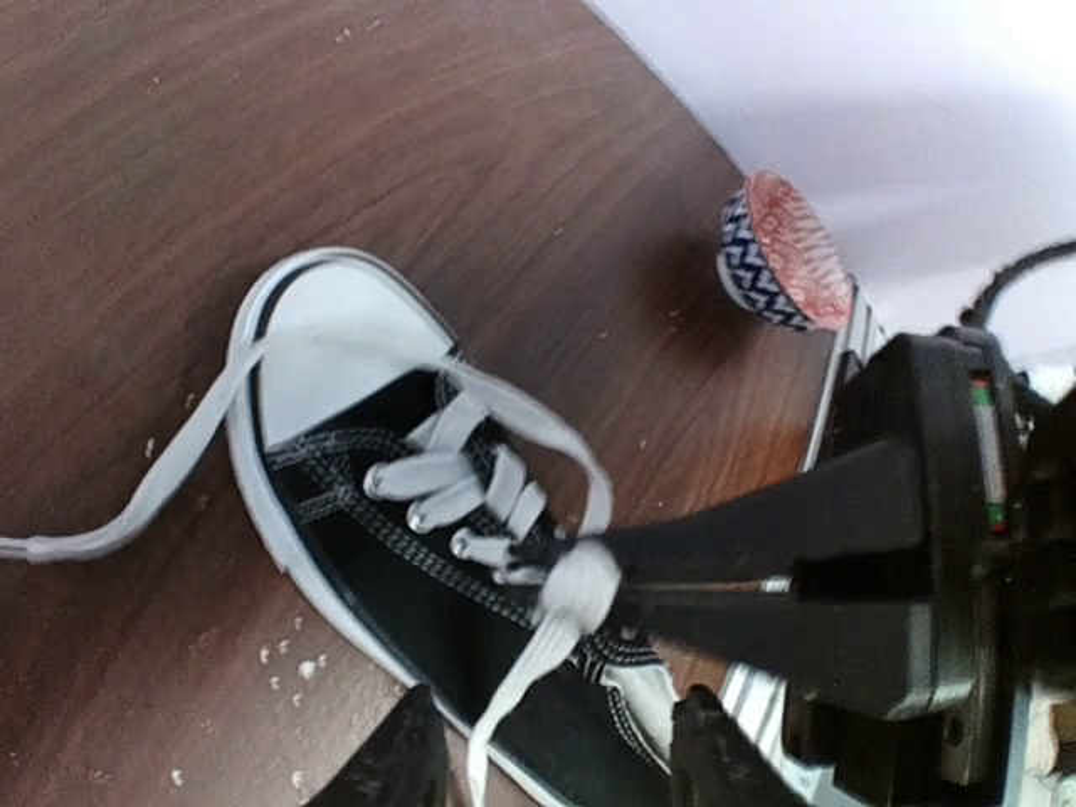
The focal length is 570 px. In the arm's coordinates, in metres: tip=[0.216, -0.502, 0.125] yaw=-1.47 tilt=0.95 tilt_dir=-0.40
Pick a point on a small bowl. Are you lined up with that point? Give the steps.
Small bowl: at (764, 278)
Where the gripper would land if it went straight down: (391, 669)
Offset right in the picture ≈ 0.184 m
Offset up in the picture ≈ 0.205 m
Picture right, in the arm's axes = (cos(yaw), sin(yaw)) = (cos(-1.47), sin(-1.47)) = (0.101, -0.995)
Picture up, in the arm's axes = (-sin(yaw), cos(yaw)) = (0.995, 0.101)
Move = offset right × picture right + offset up × picture up = 0.184 × (0.101, -0.995) + 0.205 × (0.995, 0.101) = (0.223, -0.162) m
New position = tip + move = (0.216, -0.502) + (0.223, -0.162) = (0.439, -0.664) m
Distance to move = √(0.223² + (-0.162)²) = 0.276 m
Lined up (within 0.02 m)? 0.276 ≥ 0.02, so no
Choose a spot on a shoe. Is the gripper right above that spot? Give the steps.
Shoe: at (390, 496)
Where the gripper would land if it went straight down: (391, 669)
Offset right in the picture ≈ -0.013 m
Offset up in the picture ≈ 0.053 m
Picture right, in the arm's axes = (cos(yaw), sin(yaw)) = (cos(-1.47), sin(-1.47)) = (0.101, -0.995)
Picture up, in the arm's axes = (-sin(yaw), cos(yaw)) = (0.995, 0.101)
Move = offset right × picture right + offset up × picture up = -0.013 × (0.101, -0.995) + 0.053 × (0.995, 0.101) = (0.051, 0.018) m
New position = tip + move = (0.216, -0.502) + (0.051, 0.018) = (0.267, -0.484) m
Distance to move = √(0.051² + 0.018²) = 0.054 m
Lined up (within 0.02 m)? 0.054 ≥ 0.02, so no
